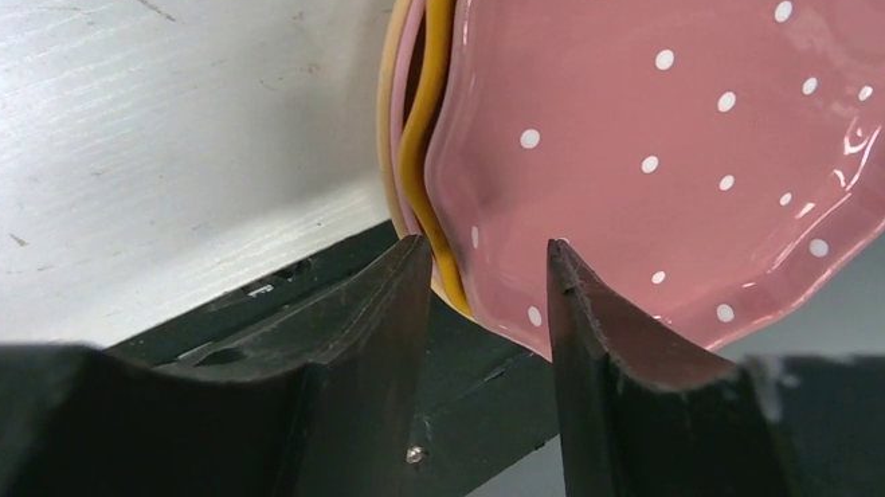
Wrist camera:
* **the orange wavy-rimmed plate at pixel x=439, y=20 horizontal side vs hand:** left
